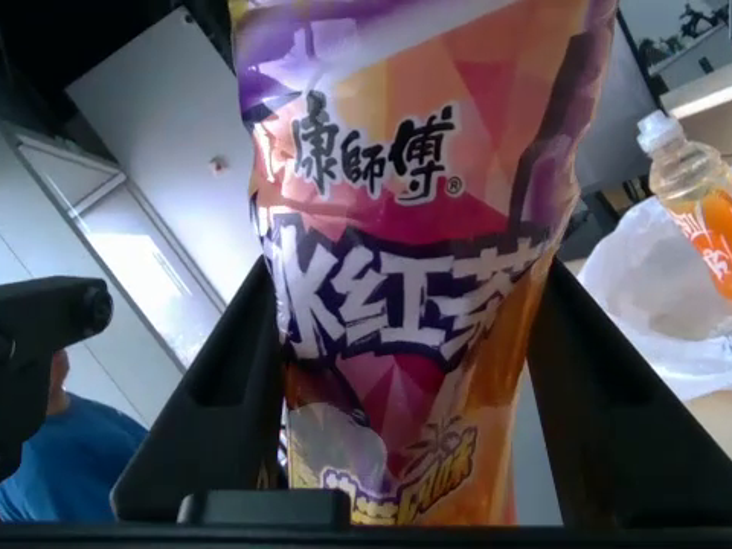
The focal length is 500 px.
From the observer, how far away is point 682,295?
2.119 feet

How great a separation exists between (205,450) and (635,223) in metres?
0.693

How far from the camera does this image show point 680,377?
489mm

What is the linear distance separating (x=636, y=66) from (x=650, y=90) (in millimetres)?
48

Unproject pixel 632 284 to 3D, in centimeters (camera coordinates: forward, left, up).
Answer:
(65.7, -35.6, -1.3)

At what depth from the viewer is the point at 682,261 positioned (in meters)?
0.646

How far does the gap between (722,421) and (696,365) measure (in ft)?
0.205

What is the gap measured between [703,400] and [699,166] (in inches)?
9.51

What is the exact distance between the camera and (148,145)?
425.2 cm

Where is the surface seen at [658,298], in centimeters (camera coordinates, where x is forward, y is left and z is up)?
(65.3, -38.8, -3.1)

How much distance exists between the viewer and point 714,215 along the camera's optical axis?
0.527 metres

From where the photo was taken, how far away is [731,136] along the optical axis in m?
0.881

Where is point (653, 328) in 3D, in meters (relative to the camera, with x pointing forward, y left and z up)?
(0.634, -0.371, -0.070)

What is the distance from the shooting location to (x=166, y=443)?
0.242 feet

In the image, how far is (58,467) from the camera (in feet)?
2.871

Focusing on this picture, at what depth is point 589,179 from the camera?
40.58 inches
